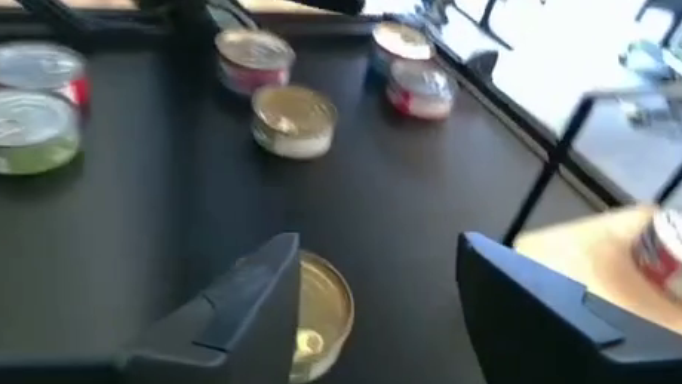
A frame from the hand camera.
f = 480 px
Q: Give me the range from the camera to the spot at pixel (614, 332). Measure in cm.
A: 6.3 centimeters
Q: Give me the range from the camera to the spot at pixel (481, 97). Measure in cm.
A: 66.2 centimeters
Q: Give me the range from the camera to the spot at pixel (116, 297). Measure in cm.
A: 33.0 centimeters
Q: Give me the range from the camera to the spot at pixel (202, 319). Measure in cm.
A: 6.7 centimeters
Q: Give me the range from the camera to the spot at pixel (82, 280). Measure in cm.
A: 33.4 centimeters
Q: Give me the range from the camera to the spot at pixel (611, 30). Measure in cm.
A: 357.2 centimeters
